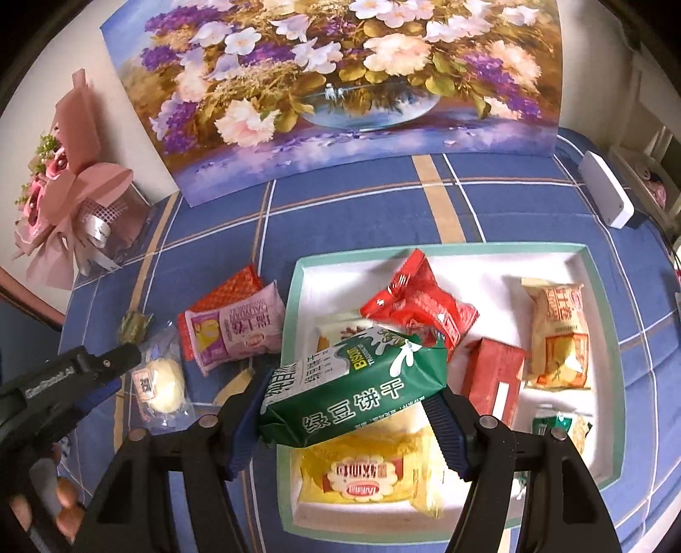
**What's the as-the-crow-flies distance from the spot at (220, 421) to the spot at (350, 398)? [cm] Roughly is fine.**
4 cm

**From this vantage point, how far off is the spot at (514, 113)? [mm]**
227 mm

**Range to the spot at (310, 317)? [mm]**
234 mm

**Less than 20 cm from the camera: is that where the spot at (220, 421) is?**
yep

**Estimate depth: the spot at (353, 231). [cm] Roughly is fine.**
27 cm

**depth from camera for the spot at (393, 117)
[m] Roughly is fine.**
0.26 m

